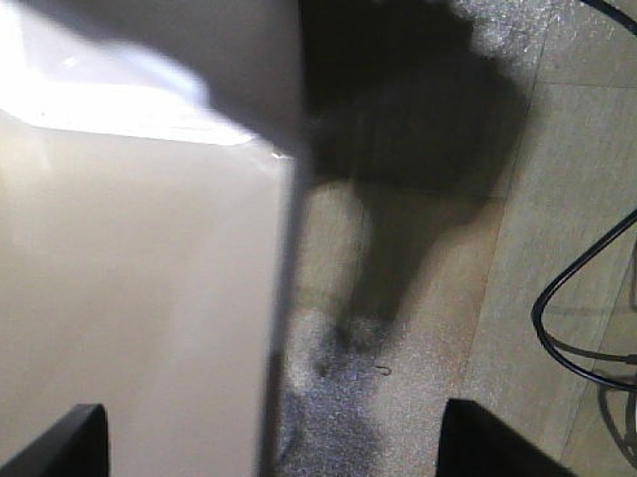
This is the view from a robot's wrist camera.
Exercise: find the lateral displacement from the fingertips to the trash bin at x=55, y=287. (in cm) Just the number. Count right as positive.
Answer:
-11.3
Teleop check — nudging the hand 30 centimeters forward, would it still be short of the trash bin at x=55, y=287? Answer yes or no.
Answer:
No.
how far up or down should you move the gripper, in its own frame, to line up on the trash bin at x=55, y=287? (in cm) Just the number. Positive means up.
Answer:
-4.9
